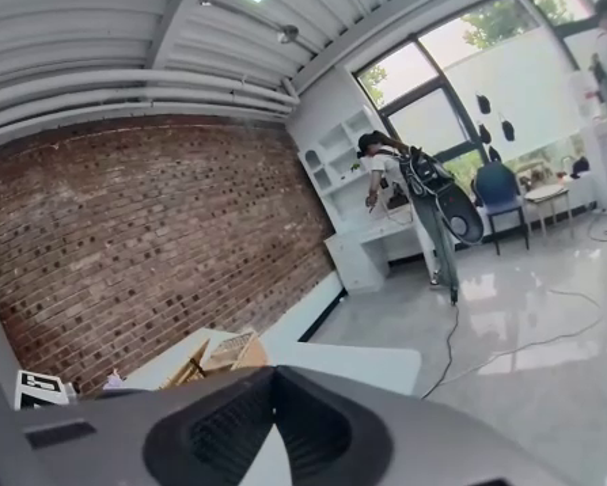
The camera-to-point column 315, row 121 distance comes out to 2.53 m.
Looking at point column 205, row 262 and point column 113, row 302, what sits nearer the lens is point column 113, row 302.
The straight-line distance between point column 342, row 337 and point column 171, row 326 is 1.36 m.
